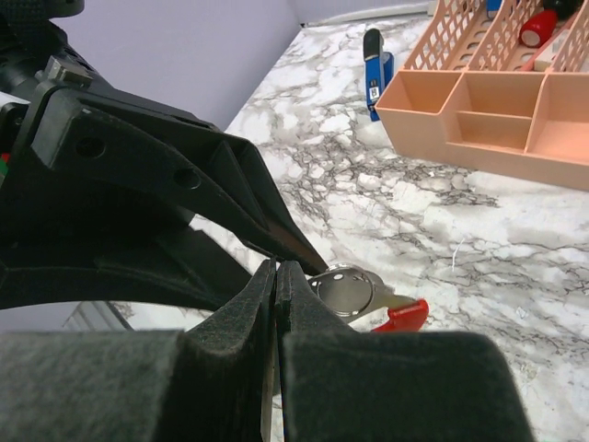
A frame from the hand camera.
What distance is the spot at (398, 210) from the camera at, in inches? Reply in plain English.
The spot at (398, 210) sits 17.6 in from the camera.
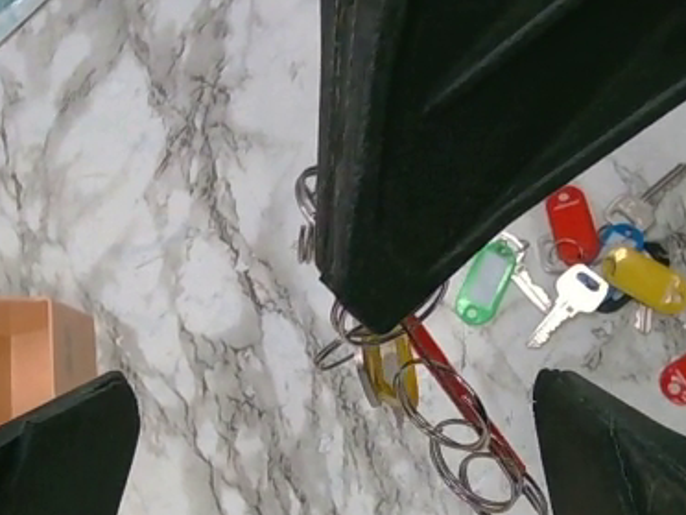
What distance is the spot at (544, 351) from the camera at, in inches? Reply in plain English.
The spot at (544, 351) sits 15.0 in from the camera.
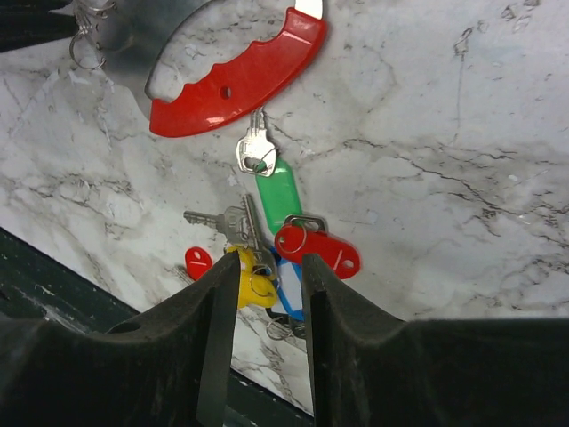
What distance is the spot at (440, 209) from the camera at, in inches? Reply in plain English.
The spot at (440, 209) sits 6.4 in from the camera.
